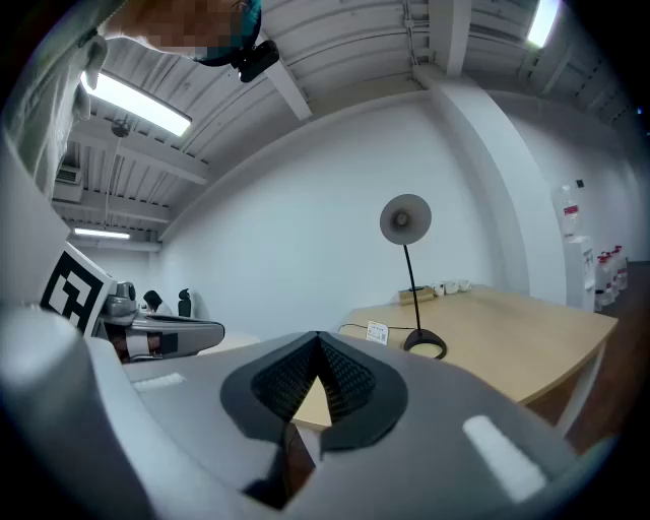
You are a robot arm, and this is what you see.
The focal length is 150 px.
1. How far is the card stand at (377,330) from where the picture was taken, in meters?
0.515
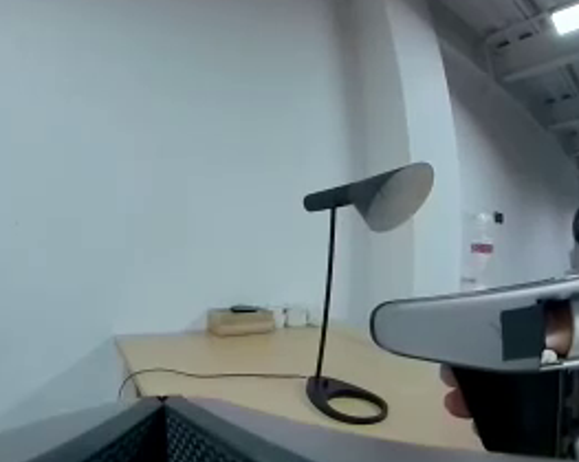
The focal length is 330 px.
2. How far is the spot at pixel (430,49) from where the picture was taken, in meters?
2.022
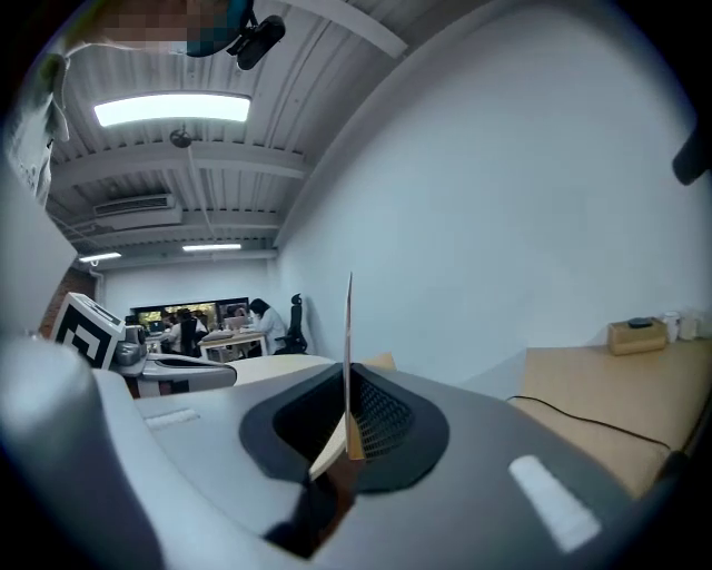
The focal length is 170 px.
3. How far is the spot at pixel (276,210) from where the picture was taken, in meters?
3.117
